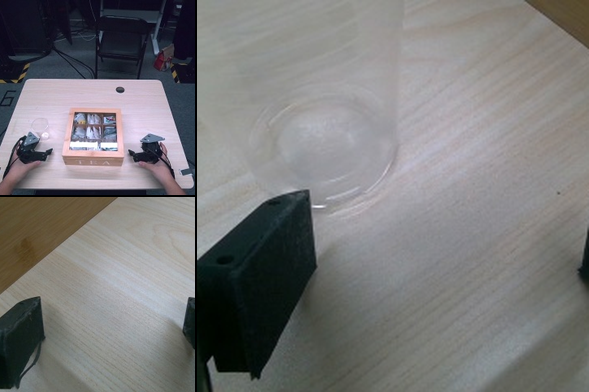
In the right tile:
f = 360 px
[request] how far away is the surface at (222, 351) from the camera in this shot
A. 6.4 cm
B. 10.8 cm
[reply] A.
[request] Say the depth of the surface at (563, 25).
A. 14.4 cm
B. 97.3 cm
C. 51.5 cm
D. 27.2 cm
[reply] A.
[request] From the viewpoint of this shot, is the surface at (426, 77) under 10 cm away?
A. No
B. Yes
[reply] A.
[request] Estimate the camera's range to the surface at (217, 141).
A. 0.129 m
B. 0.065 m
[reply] A.
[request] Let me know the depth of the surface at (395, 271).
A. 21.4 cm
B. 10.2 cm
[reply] B.
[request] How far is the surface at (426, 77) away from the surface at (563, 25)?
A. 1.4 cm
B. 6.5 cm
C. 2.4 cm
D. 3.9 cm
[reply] B.
